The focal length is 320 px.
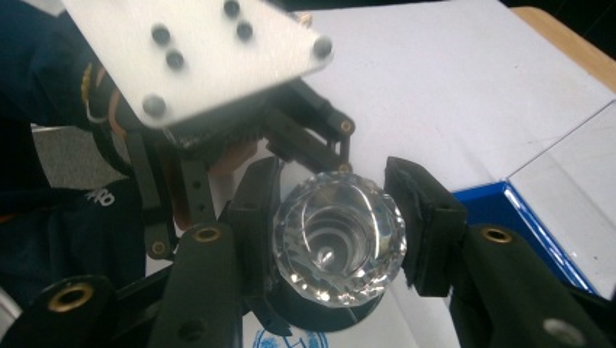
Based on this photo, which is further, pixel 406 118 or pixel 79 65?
pixel 406 118

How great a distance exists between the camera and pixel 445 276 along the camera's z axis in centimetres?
7.9

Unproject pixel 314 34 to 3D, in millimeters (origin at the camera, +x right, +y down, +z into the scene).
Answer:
(2, -41, 91)

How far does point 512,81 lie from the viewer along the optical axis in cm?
35.6

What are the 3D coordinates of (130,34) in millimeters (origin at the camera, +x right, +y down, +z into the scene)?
(-48, -38, 84)

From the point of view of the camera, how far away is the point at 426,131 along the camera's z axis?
0.983ft

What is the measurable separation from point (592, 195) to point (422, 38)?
0.822 ft

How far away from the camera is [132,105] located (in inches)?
3.39

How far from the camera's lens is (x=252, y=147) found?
0.566 feet

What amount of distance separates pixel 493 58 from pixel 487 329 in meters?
0.412

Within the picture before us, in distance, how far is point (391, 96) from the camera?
32.7cm

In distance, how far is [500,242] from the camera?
6.7 centimetres

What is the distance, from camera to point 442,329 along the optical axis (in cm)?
19.5

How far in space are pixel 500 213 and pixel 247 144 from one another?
0.192 meters

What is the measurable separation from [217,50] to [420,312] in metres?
0.194

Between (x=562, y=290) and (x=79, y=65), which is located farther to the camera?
(x=79, y=65)

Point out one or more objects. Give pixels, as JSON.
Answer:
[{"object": "faceted clear knob", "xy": [337, 245]}]

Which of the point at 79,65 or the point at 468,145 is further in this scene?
the point at 468,145
